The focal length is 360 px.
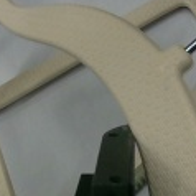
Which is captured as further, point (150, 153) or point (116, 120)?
point (116, 120)

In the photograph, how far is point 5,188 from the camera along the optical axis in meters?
0.15

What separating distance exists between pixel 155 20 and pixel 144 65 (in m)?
0.10

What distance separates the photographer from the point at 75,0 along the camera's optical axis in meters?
0.20

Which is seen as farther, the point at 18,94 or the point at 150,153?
the point at 18,94

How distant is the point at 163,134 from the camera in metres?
0.09

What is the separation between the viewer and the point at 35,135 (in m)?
0.16

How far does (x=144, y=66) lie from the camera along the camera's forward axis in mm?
90

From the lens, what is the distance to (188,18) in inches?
6.97

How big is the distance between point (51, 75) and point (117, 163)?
0.10 m

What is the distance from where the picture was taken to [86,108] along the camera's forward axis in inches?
6.46

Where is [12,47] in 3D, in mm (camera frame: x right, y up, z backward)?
(-44, 26, -197)

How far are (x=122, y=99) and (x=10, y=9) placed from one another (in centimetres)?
7.8

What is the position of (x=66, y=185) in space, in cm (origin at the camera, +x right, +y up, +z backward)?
(-1.2, -3.6, -14.6)

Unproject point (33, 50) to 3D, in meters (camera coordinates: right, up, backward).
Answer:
(-0.032, 0.024, -0.191)

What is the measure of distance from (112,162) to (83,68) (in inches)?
3.93

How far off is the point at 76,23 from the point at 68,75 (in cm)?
5.5

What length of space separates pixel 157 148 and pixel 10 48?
0.431ft

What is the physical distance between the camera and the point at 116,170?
78mm

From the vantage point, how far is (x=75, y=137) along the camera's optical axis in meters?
0.16
